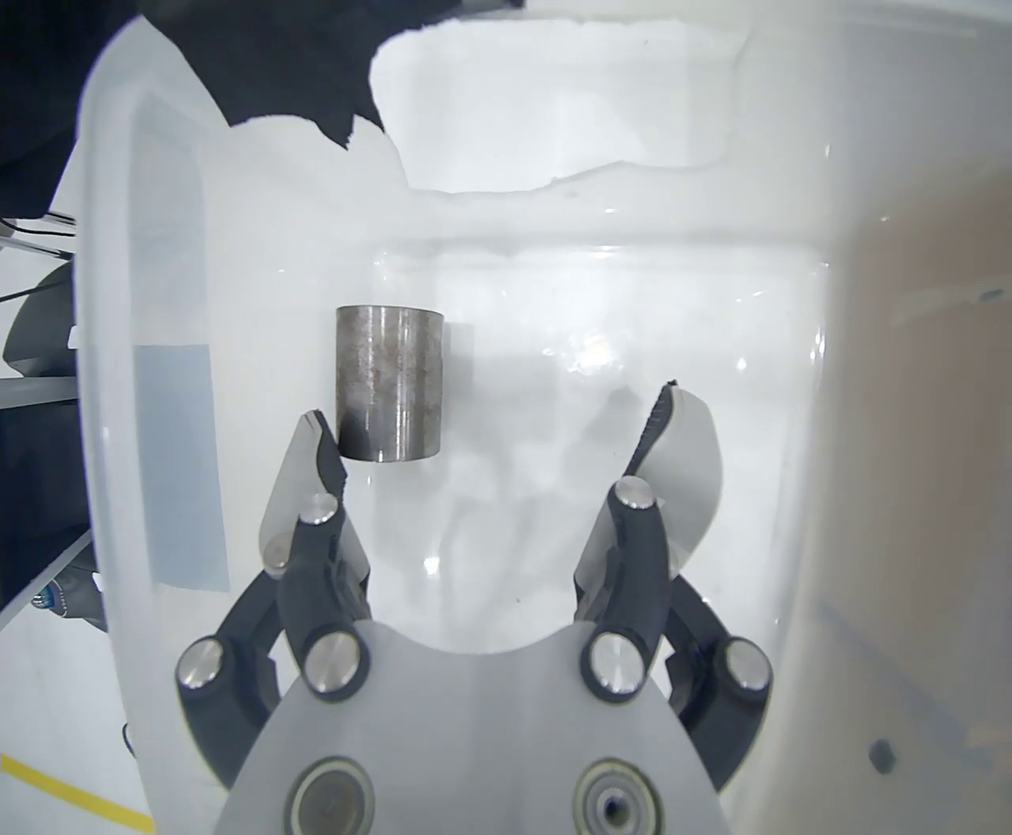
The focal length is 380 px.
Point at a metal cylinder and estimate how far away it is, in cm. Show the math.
Pixel: (390, 384)
Edge pixels: (388, 463), (390, 306)
Size in the image = √((390 - 388)² + (463 - 306)²) = 157 px
True size ≈ 5.0 cm
Depth = focal length × true size / size in the image = 380 × 5.0 / 157 = 12.1 cm
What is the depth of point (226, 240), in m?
0.165
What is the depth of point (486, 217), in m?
0.144
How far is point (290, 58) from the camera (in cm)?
6.3
